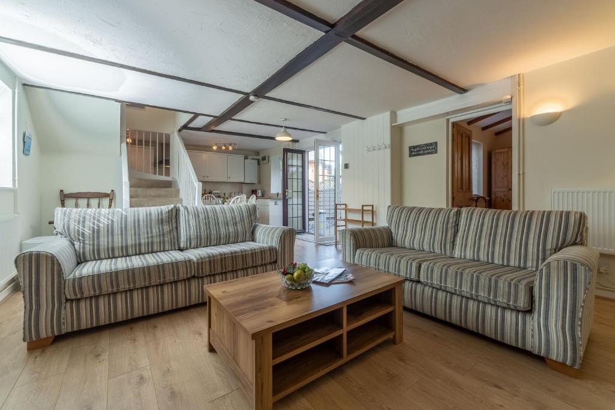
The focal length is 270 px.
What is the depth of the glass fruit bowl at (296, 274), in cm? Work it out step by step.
Endpoints: (279, 274), (313, 274)
True size ≈ 21.3 cm
Size in pixels = 313 - 279 = 34 px
Depth = focal length × true size / size in pixels = 270 × 21.3 / 34 = 169.1 cm
